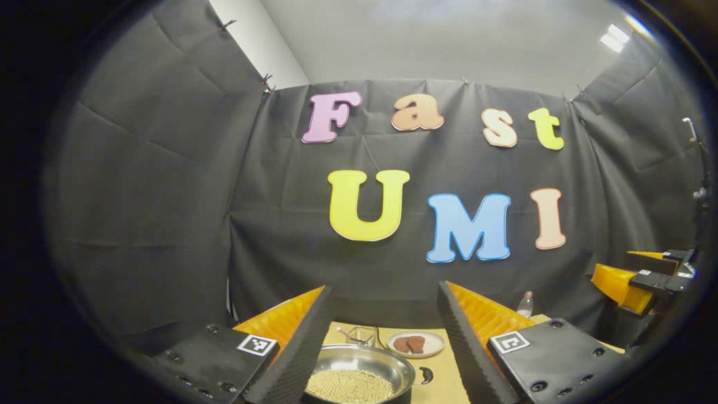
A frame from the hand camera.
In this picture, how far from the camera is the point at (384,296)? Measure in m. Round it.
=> roughly 0.74 metres
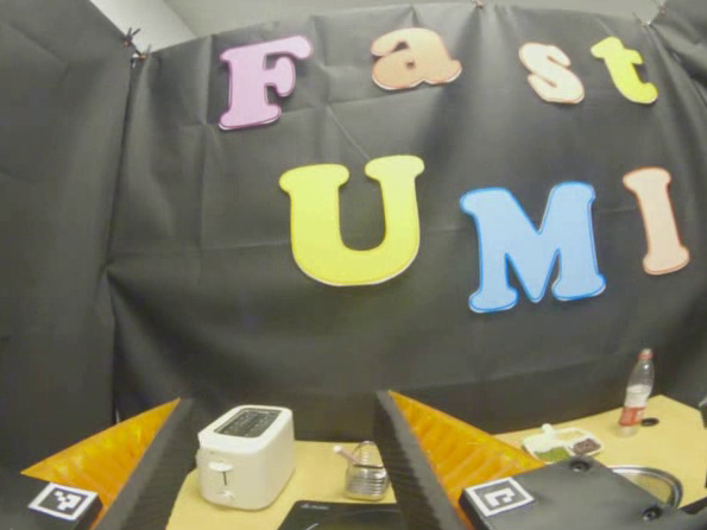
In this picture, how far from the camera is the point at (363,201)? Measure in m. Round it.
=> roughly 0.92 metres
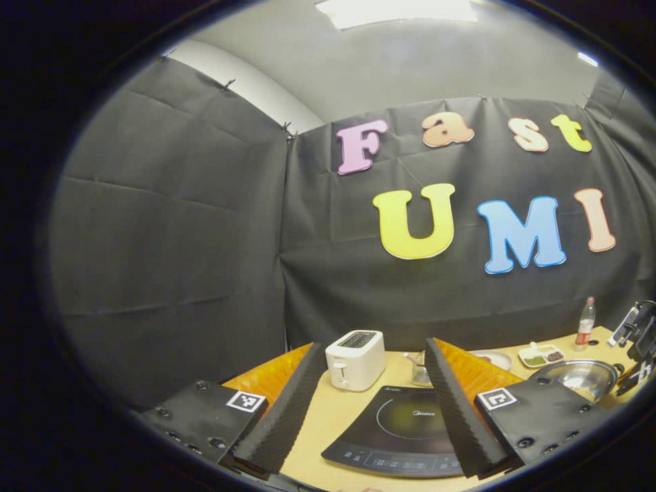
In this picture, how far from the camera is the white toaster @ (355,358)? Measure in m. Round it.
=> roughly 0.54 metres
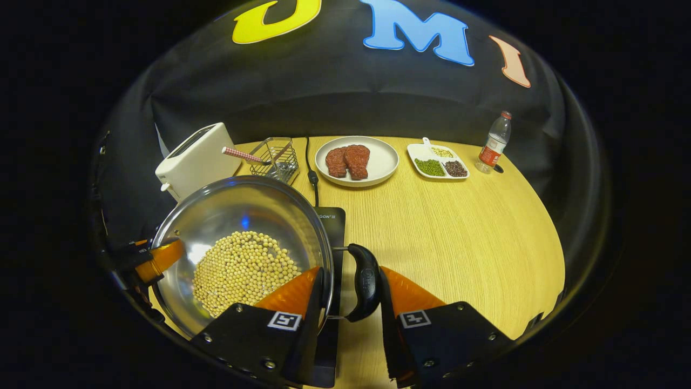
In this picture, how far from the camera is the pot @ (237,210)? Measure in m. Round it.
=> roughly 0.21 metres
